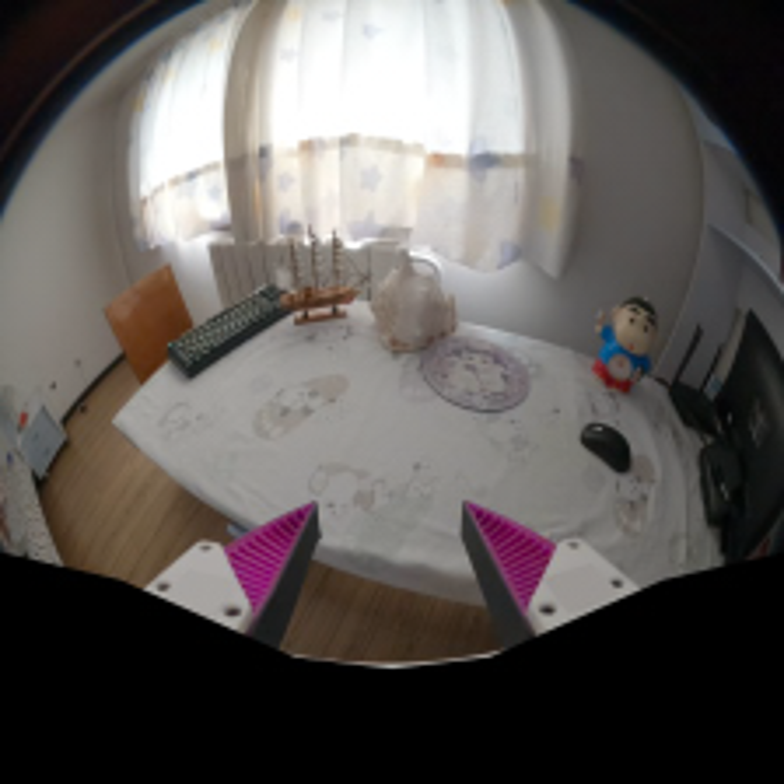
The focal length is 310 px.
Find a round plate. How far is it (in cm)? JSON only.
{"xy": [477, 376], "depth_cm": 59.8}
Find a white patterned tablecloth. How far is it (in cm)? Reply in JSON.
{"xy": [351, 439], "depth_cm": 48.0}
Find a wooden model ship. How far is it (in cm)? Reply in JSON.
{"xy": [320, 295], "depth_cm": 67.2}
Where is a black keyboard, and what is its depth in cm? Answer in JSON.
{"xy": [225, 337], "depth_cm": 60.7}
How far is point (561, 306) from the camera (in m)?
0.835
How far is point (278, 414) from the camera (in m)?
0.507
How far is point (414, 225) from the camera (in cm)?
77.4
